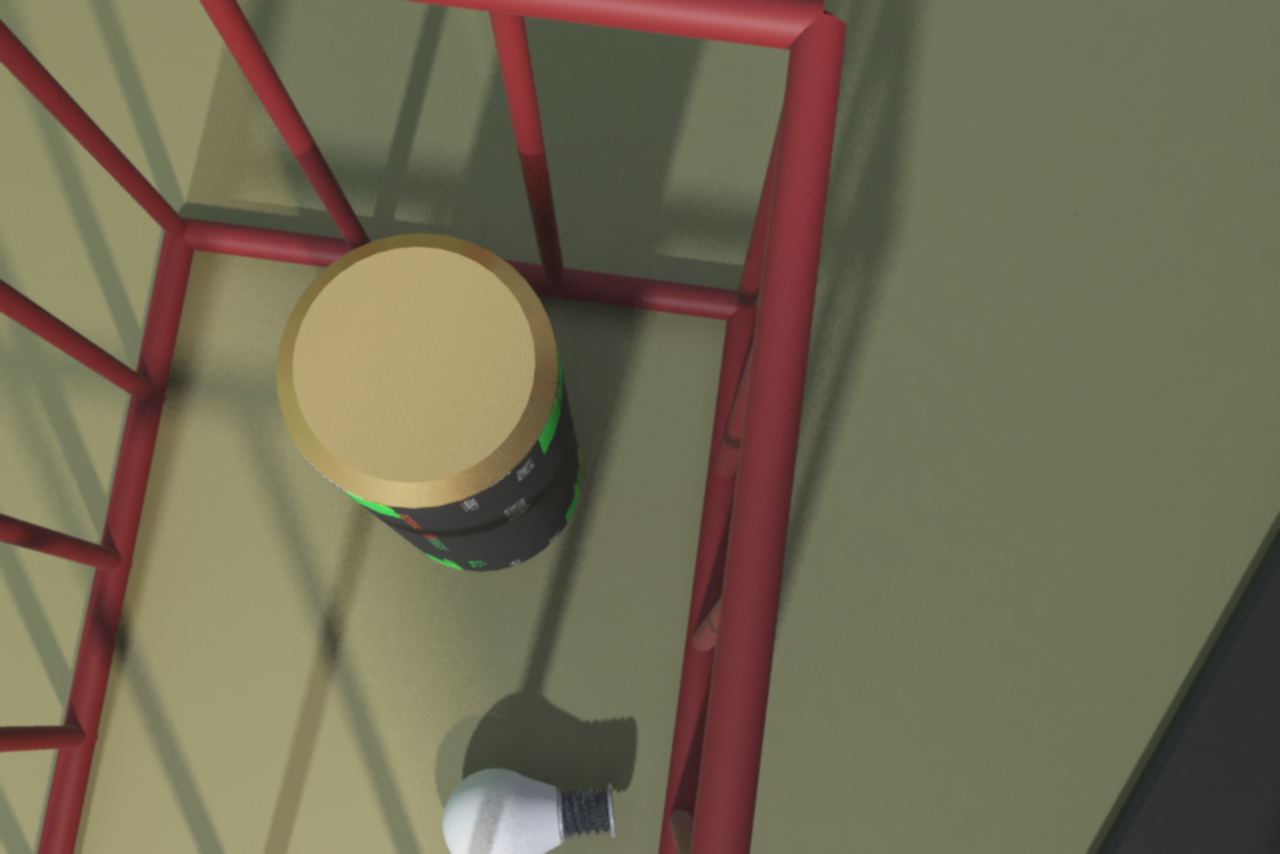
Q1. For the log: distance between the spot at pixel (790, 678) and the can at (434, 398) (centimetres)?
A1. 16.3 centimetres

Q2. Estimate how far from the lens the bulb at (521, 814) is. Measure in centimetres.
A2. 36.9 centimetres

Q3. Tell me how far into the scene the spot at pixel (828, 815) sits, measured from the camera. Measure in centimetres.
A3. 39.2 centimetres

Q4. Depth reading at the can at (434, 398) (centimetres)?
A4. 27.6 centimetres

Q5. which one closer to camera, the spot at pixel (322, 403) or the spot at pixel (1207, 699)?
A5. the spot at pixel (322, 403)

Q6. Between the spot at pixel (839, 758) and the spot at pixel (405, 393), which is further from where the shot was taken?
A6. the spot at pixel (839, 758)

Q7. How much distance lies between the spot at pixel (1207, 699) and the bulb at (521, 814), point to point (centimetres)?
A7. 17.9 centimetres

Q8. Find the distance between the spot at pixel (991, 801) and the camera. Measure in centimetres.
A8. 39.3 centimetres

